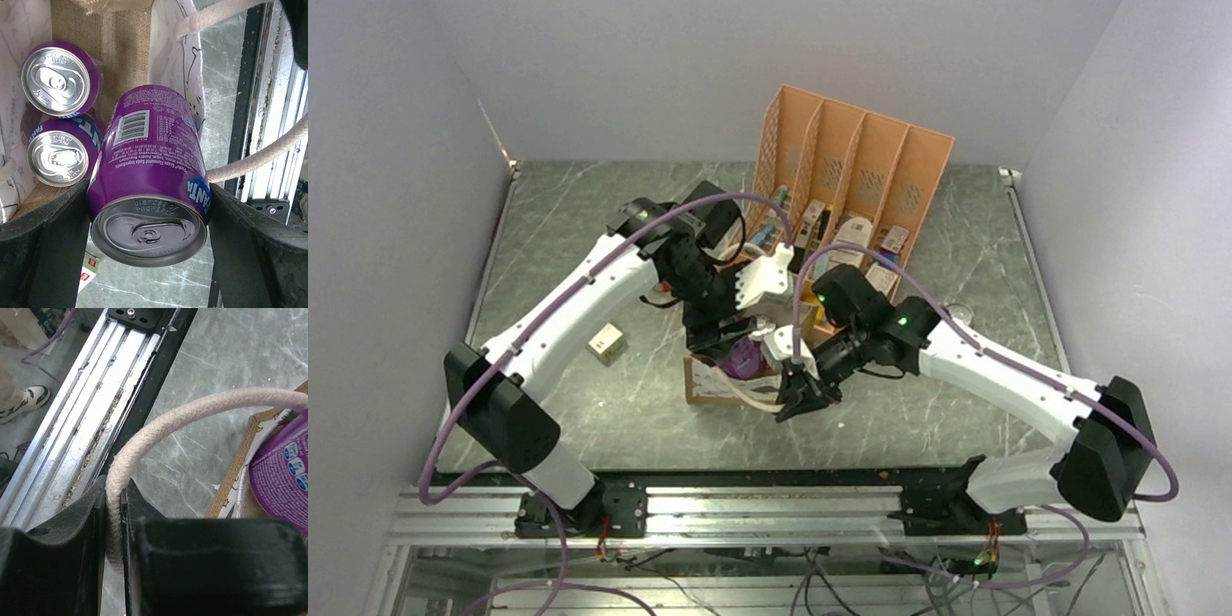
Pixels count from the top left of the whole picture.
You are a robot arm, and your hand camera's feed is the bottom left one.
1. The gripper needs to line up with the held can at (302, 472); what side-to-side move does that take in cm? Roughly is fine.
right: 9
